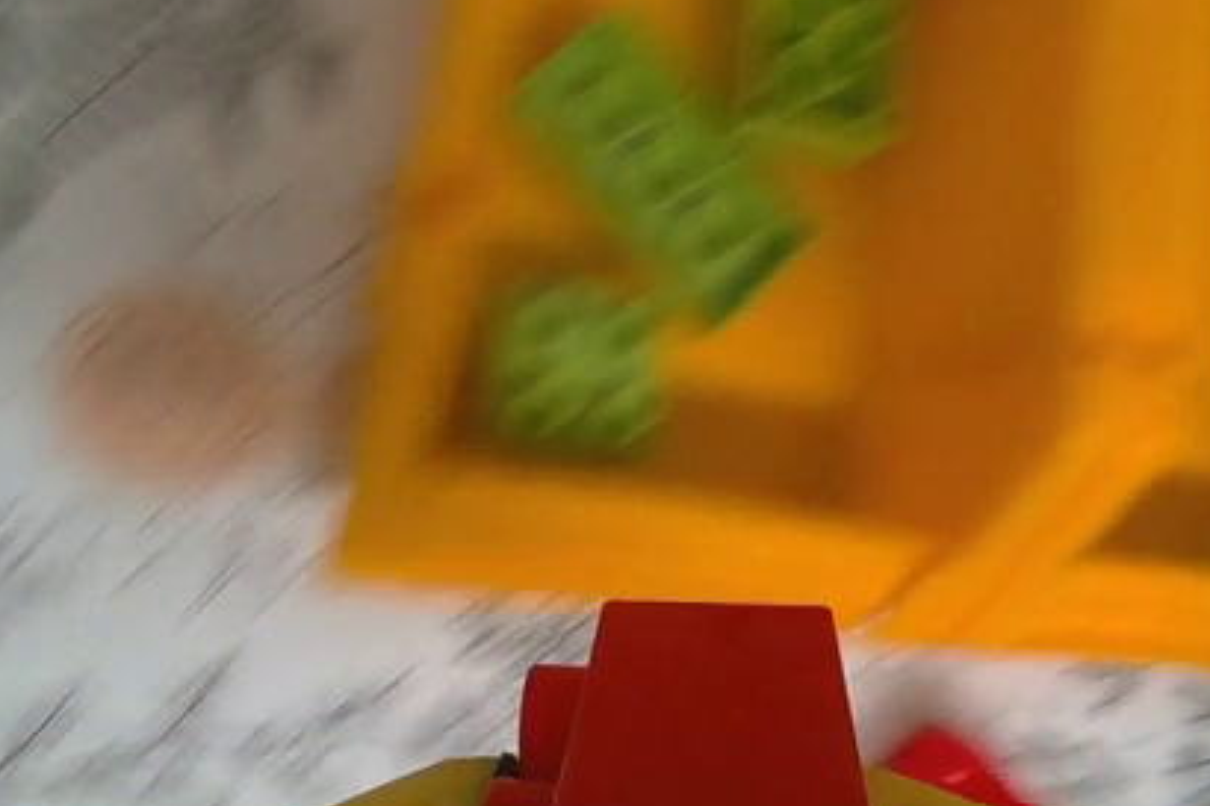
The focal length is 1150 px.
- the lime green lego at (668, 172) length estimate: 6.3 cm.
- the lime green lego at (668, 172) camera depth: 23.3 cm.
